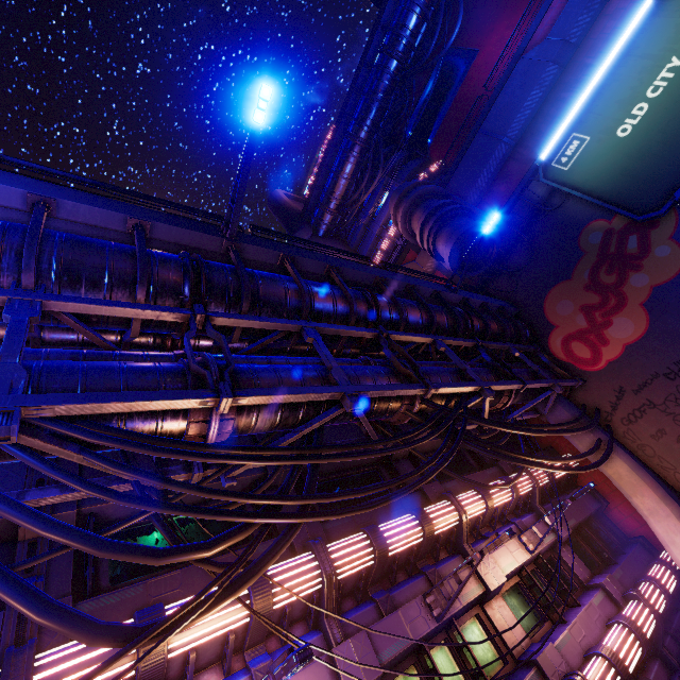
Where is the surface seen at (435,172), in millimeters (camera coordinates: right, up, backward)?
(9772, 17196, -34938)

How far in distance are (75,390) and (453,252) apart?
48.8ft

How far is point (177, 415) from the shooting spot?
531 centimetres

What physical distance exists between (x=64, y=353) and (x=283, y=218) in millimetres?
43627

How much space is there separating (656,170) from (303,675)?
19209 millimetres

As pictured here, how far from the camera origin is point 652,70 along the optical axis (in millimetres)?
13250

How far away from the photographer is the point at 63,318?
5.76 meters

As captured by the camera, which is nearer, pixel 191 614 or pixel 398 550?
pixel 191 614

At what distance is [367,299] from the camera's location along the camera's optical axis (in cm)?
995

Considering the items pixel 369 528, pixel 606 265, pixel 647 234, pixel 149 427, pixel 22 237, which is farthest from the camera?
pixel 606 265

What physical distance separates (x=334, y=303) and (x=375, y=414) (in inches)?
122

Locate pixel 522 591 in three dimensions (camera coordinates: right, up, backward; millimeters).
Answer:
(5745, -7922, -10719)

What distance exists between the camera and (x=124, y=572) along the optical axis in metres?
6.93

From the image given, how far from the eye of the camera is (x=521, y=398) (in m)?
12.6

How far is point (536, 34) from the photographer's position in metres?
19.5

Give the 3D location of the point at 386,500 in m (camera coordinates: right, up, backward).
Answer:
(0.78, -2.70, -5.71)

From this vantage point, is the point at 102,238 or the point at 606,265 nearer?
the point at 102,238

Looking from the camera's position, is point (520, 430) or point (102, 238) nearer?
point (102, 238)

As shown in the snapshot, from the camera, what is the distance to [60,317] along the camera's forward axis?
5723mm

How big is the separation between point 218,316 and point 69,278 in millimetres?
2437

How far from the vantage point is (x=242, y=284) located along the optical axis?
7367 millimetres

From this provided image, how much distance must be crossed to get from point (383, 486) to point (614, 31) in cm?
2406

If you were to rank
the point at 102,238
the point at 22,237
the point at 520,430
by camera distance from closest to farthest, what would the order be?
the point at 22,237 < the point at 102,238 < the point at 520,430
